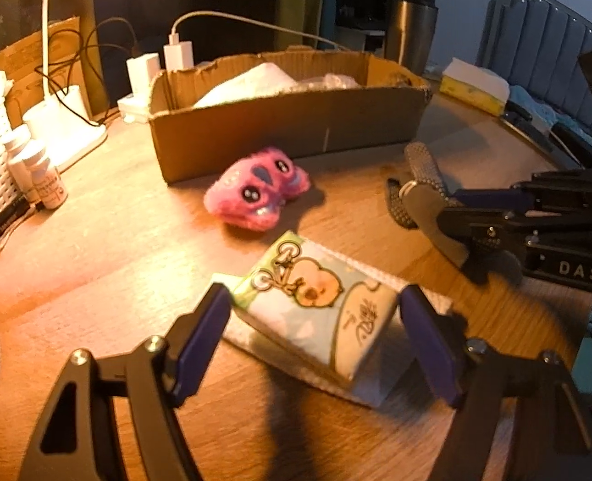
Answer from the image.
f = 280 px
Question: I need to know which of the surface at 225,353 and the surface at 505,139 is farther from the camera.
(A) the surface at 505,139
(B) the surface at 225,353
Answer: A

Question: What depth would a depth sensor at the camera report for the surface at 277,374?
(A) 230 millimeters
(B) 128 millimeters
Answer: B

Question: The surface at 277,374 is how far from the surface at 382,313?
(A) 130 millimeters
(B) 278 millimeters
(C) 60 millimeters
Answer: C

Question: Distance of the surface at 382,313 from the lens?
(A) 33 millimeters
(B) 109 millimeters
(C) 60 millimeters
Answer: B

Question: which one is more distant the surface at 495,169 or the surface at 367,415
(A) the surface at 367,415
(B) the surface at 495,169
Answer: B

